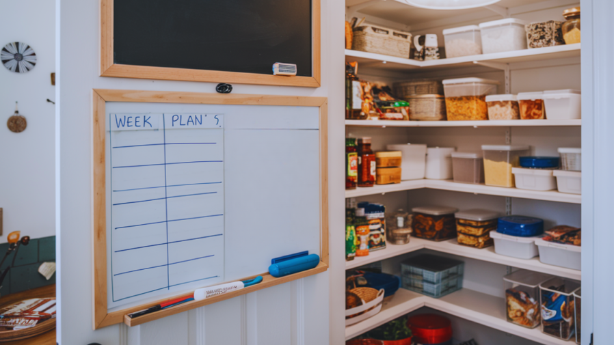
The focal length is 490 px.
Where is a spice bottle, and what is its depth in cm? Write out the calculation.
Pixel: (351, 164)
Opposite edges: (351, 138), (351, 188)
Size in the image = 188 - 138 = 50 px
True size ≈ 22.3 cm
Distance from the camera = focal length * true size / size in the image = 490 * 22.3 / 50 = 218.5 cm
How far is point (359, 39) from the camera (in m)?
2.29
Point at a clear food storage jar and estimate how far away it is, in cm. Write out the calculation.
Pixel: (558, 307)
Opposite edges: (557, 277), (558, 337)
Size in the image = sqrt((558 - 557)^2 + (337 - 277)^2) = 60 px
True size ≈ 25.4 cm
Distance from the camera = focal length * true size / size in the image = 490 * 25.4 / 60 = 207.4 cm
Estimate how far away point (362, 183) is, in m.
2.27
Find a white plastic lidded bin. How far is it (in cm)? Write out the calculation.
Pixel: (504, 35)
Opposite edges: (482, 38), (524, 33)
Size in the image = sqrt((524 - 482)^2 + (38 - 33)^2) = 42 px
True size ≈ 19.7 cm
Distance from the camera = focal length * true size / size in the image = 490 * 19.7 / 42 = 229.8 cm
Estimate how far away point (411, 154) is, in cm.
253.6
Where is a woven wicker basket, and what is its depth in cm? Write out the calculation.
Pixel: (382, 41)
Opposite edges: (353, 36), (410, 45)
Size in the image = sqrt((410 - 353)^2 + (45 - 36)^2) = 58 px
True size ≈ 27.7 cm
Distance from the camera = focal length * true size / size in the image = 490 * 27.7 / 58 = 234.0 cm
